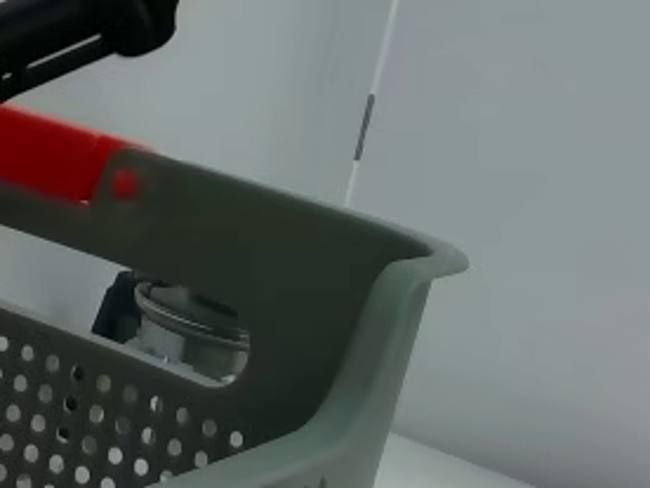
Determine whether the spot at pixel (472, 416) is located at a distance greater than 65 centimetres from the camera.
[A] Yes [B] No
[A]

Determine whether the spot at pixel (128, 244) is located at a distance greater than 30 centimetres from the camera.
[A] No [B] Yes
[B]

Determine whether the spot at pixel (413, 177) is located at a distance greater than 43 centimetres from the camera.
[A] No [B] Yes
[B]

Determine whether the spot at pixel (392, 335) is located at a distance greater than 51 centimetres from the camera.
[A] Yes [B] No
[B]

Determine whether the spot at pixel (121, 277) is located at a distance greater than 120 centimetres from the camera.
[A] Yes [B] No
[B]

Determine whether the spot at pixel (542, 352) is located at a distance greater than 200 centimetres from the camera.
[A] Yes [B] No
[B]

